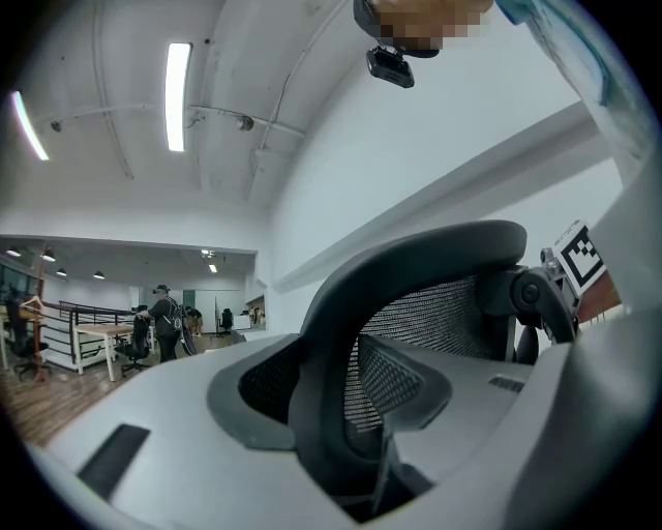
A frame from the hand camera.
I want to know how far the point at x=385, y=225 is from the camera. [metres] 0.788 metres.
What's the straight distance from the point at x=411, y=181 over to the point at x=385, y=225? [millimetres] 275 millimetres.
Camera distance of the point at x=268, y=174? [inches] 83.9 inches.
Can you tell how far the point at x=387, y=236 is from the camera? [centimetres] 82.6 centimetres.
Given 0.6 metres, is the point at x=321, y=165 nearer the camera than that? No.
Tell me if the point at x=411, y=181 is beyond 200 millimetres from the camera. Yes.
